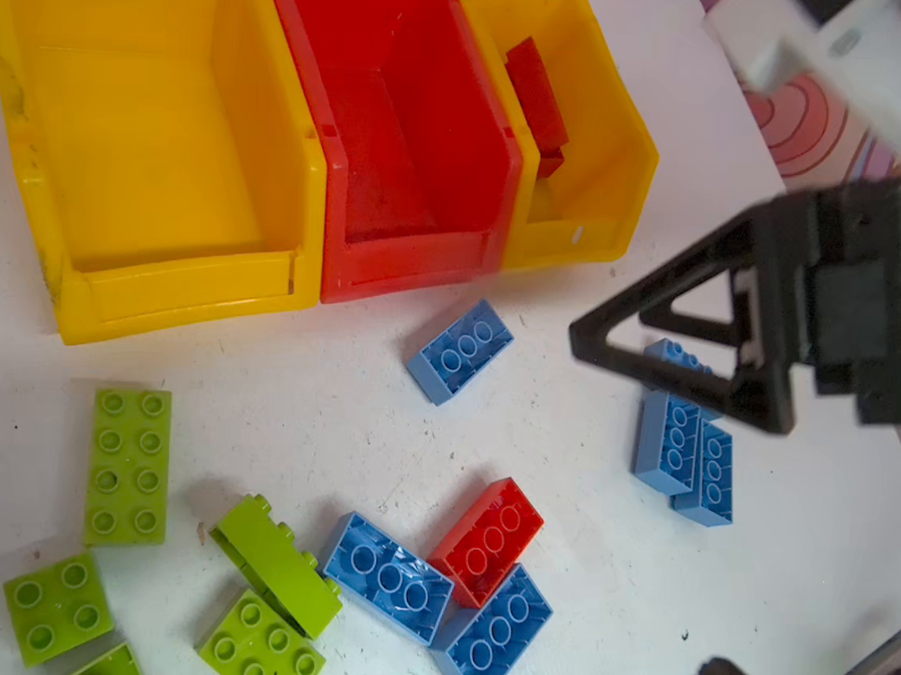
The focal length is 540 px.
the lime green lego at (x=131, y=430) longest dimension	6.3 cm
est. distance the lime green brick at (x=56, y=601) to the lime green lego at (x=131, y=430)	6.9 cm
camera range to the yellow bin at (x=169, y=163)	29.9 cm
